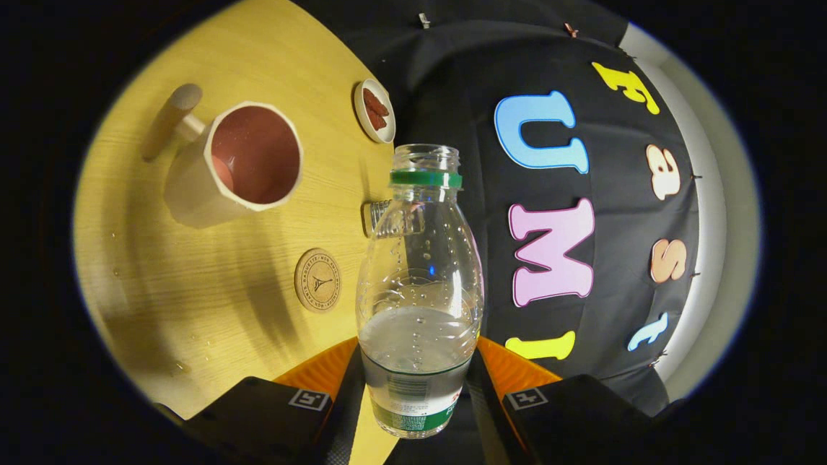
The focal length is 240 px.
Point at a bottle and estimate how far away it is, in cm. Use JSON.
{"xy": [418, 288], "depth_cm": 9.3}
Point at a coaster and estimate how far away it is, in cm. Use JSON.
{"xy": [317, 279], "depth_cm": 28.5}
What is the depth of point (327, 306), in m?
0.283
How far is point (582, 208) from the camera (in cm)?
57.8
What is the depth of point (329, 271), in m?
0.312
